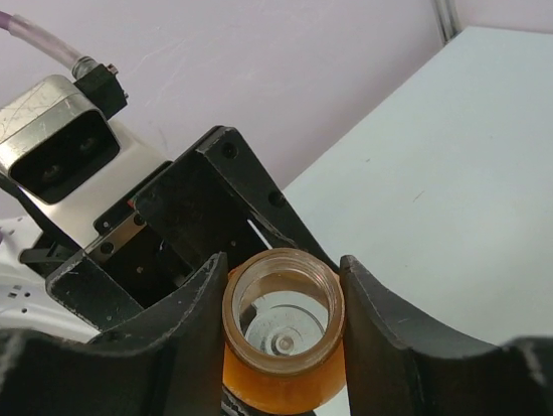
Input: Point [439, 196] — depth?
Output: 58.1cm, roughly.
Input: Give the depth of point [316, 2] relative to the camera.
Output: The camera is 71.4cm from point [316, 2].
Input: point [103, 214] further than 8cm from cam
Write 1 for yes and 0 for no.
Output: 1
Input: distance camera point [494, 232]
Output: Estimated at 50.0cm.
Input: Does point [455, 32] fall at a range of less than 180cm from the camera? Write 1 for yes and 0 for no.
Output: 1
